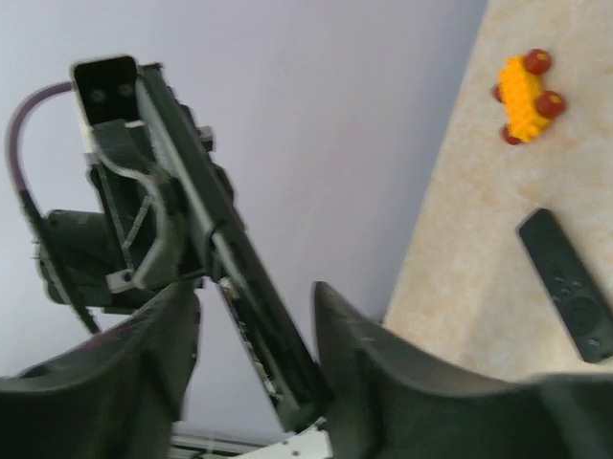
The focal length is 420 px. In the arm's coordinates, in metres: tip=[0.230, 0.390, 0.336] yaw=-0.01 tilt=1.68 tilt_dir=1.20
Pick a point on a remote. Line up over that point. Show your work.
Remote: pixel (573, 287)
Spot straight below the gripper: (251, 289)
Offset right in the image ≈ -0.032 m (measured in the arm's xy plane; from this camera angle, the point appears right of the landing spot)
Offset up in the image ≈ 0.168 m
Image right, in the arm's axes = (cos(yaw), sin(yaw)) = (cos(-0.01), sin(-0.01)) = (1.000, -0.010)
Image up, in the arm's axes = (-sin(yaw), cos(yaw)) = (0.010, 1.000)
Move = offset right × image right + offset up × image up = -0.032 × (1.000, -0.010) + 0.168 × (0.010, 1.000) = (-0.030, 0.168) m
Goal = tip + move = (0.230, 0.390) + (-0.030, 0.168) = (0.200, 0.558) m
Distance to move = √((-0.030)² + 0.168²) = 0.171 m
Lined up to begin with (within 0.02 m)? 0.171 ≥ 0.02, so no
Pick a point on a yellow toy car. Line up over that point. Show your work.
Yellow toy car: pixel (527, 96)
Spot straight below the gripper: (251, 289)
Offset right in the image ≈ 0.098 m
Offset up in the image ≈ 0.328 m
Image right, in the arm's axes = (cos(yaw), sin(yaw)) = (cos(-0.01), sin(-0.01)) = (1.000, -0.010)
Image up, in the arm's axes = (-sin(yaw), cos(yaw)) = (0.010, 1.000)
Move = offset right × image right + offset up × image up = 0.098 × (1.000, -0.010) + 0.328 × (0.010, 1.000) = (0.101, 0.327) m
Goal = tip + move = (0.230, 0.390) + (0.101, 0.327) = (0.331, 0.717) m
Distance to move = √(0.101² + 0.327²) = 0.342 m
Lined up to begin with (within 0.02 m)? 0.342 ≥ 0.02, so no
